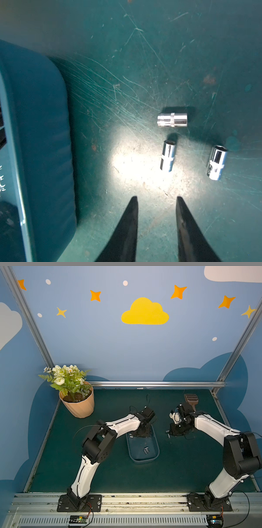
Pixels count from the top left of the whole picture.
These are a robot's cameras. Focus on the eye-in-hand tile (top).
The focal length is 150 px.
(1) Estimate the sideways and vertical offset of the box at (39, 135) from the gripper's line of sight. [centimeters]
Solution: left 9.4; up 2.8
